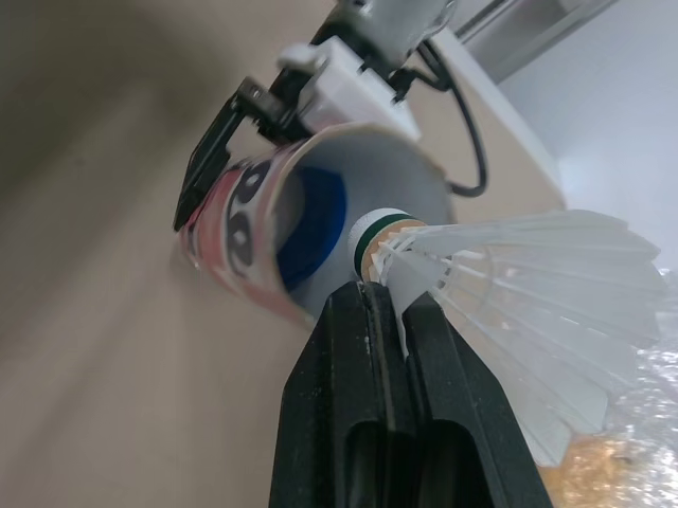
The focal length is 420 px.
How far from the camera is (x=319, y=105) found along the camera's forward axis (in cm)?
17.7

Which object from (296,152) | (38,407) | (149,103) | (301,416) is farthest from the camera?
(149,103)

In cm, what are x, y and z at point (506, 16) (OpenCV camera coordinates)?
(38.2, -54.9, 93.5)

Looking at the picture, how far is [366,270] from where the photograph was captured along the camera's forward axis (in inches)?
4.07

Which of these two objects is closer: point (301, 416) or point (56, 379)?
point (301, 416)

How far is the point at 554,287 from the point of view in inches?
3.74

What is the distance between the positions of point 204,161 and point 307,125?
50 mm

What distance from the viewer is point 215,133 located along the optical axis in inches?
7.46

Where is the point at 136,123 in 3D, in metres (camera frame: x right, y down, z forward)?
(-0.116, -0.075, 0.233)

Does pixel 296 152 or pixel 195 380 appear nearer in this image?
pixel 296 152

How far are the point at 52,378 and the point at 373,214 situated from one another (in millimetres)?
149

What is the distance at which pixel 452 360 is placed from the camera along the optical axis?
0.06 meters

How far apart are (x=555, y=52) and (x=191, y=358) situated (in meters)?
1.05

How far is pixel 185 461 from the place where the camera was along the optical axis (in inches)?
7.50

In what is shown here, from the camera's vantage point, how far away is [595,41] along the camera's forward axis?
87.1 centimetres

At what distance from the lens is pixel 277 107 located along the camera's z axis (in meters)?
0.20

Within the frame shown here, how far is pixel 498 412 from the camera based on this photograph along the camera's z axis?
6.0 cm

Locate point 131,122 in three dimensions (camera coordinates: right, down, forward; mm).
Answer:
(-118, -76, 232)

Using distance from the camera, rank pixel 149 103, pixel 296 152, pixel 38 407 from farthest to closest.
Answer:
pixel 149 103
pixel 38 407
pixel 296 152

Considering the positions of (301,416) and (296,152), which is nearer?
(301,416)

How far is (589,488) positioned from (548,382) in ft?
1.22

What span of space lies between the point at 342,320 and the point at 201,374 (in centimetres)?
16.5

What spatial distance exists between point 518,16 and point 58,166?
103.9 cm
